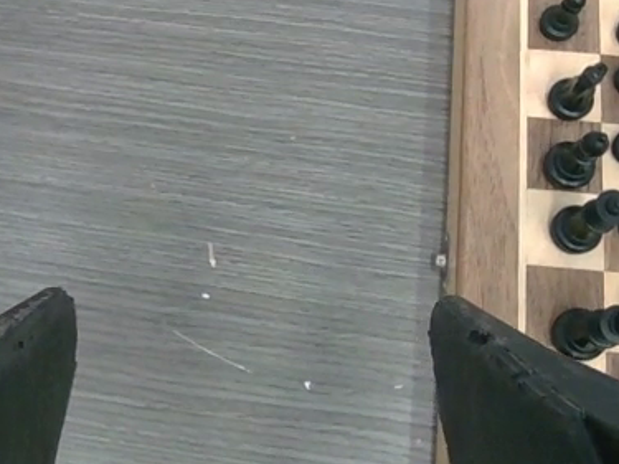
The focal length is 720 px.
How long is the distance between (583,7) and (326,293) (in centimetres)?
16.2

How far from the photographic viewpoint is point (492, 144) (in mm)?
291

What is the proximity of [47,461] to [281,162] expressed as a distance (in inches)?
7.92

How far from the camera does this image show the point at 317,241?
1.001 ft

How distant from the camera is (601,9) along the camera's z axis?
30.8 cm

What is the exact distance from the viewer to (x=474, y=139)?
291mm

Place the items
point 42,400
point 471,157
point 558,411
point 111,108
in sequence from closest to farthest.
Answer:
point 558,411, point 42,400, point 471,157, point 111,108

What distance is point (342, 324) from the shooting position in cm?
29.7

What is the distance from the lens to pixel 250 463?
11.10 inches

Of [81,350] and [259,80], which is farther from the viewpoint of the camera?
[259,80]

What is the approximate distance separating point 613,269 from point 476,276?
0.05m

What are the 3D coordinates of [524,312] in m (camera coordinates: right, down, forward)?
(0.081, 0.031, 0.275)

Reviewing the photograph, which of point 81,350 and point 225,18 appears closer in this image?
point 81,350

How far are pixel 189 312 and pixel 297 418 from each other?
0.203 feet

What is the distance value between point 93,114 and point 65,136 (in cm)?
1.6

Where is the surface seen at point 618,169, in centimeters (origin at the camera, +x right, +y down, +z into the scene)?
(12.2, -2.5, 29.1)

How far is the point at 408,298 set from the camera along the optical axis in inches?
11.84

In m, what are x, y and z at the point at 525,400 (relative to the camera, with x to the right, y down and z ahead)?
(0.029, 0.023, 0.098)

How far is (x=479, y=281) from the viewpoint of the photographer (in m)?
0.28

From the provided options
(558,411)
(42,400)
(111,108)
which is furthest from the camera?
(111,108)

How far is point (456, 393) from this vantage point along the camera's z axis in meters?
0.13

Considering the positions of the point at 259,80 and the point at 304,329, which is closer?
the point at 304,329

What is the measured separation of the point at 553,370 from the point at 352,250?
204 mm
